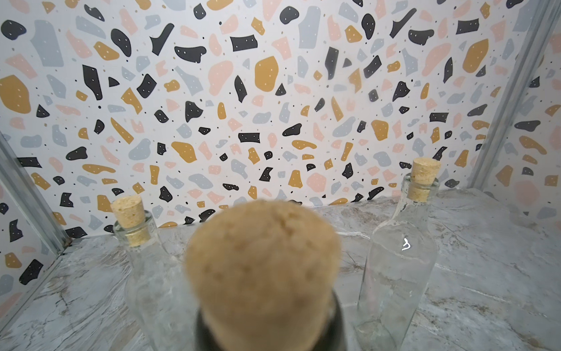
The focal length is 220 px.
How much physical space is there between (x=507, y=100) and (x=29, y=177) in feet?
3.869

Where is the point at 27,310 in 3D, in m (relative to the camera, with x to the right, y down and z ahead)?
(-0.471, 0.234, 0.387)

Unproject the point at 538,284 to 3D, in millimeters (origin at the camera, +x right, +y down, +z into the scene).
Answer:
(463, 184, 404)

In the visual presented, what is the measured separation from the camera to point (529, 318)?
0.354 metres

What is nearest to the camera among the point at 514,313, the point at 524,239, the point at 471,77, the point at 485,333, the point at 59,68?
the point at 485,333

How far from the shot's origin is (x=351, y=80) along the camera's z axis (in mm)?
544

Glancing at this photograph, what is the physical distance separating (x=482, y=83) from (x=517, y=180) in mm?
260

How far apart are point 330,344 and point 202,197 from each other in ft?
1.872

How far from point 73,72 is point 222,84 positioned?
0.284 m

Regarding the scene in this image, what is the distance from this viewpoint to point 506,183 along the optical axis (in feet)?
2.108

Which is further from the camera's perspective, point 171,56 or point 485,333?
point 171,56

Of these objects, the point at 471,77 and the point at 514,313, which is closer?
the point at 514,313

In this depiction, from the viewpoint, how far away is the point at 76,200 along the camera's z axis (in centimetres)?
53.2

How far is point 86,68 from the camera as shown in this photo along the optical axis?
1.446 feet

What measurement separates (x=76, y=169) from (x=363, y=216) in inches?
27.69

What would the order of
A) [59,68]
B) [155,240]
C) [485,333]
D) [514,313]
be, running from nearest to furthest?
[155,240] < [485,333] < [514,313] < [59,68]

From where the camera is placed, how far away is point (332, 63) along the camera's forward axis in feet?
1.712

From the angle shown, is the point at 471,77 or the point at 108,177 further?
the point at 471,77

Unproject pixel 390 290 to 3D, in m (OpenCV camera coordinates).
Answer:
(0.129, 0.126, 0.259)

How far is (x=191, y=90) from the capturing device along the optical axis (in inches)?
19.35

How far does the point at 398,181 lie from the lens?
680 millimetres

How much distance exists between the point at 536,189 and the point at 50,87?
111.9cm

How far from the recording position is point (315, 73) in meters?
0.524
